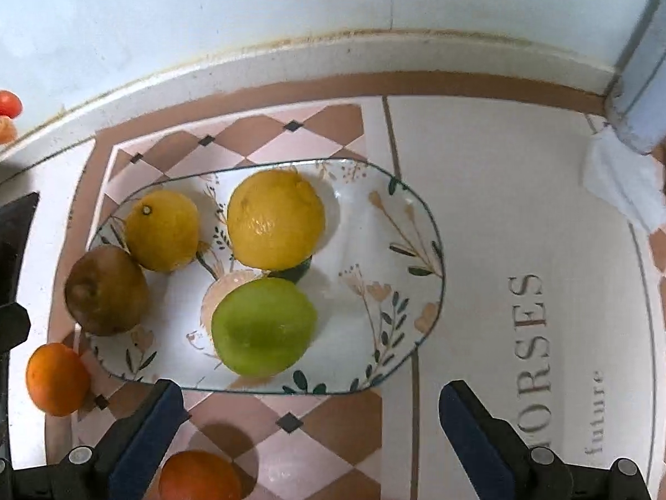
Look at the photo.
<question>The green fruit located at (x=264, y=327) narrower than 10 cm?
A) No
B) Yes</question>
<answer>B) Yes</answer>
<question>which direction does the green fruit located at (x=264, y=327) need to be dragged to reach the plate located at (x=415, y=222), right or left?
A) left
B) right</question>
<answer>B) right</answer>
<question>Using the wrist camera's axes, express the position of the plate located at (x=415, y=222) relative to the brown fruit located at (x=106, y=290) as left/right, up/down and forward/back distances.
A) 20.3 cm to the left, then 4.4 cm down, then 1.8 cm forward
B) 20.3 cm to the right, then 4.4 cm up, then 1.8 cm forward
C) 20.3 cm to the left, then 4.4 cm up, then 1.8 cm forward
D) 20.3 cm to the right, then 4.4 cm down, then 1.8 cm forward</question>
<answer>B) 20.3 cm to the right, then 4.4 cm up, then 1.8 cm forward</answer>
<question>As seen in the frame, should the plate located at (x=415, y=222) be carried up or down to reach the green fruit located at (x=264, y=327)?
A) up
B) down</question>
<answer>B) down</answer>
